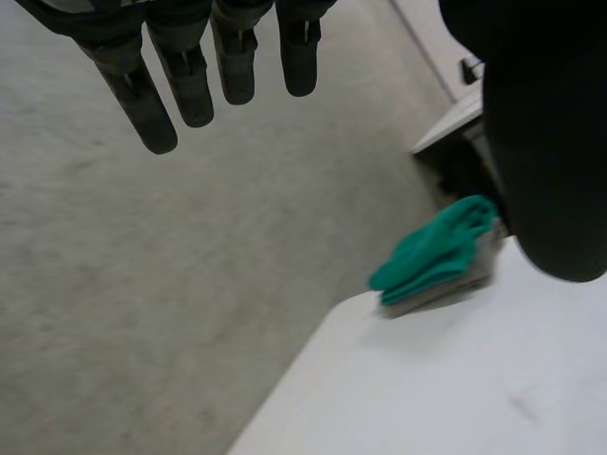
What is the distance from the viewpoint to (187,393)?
66.7 cm

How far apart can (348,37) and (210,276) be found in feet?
4.759

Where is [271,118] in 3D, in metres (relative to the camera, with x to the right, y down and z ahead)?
(-0.092, -0.318, 1.143)

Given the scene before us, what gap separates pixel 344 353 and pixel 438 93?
2165 millimetres

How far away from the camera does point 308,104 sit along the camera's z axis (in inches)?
51.69

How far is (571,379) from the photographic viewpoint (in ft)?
1.212

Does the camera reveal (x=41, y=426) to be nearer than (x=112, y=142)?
Yes

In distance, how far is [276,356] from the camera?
0.824m

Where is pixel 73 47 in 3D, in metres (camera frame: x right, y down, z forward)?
(-0.464, -0.362, 0.787)

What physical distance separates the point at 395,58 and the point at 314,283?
1608mm

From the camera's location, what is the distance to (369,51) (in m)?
1.890

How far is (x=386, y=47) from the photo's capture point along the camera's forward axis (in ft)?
6.818

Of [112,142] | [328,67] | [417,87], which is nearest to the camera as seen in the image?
[112,142]

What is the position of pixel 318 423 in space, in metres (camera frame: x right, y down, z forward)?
(0.022, 0.293, 0.569)

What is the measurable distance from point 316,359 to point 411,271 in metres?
0.274

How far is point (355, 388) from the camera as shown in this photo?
0.591 meters

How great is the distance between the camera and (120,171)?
0.750m

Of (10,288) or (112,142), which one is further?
(112,142)

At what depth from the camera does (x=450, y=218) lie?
2.079ft

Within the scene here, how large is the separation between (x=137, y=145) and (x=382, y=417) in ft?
2.224

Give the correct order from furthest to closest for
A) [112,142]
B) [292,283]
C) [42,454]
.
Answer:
1. [292,283]
2. [112,142]
3. [42,454]

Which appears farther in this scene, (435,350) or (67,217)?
(67,217)

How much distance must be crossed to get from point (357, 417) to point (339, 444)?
0.043 metres
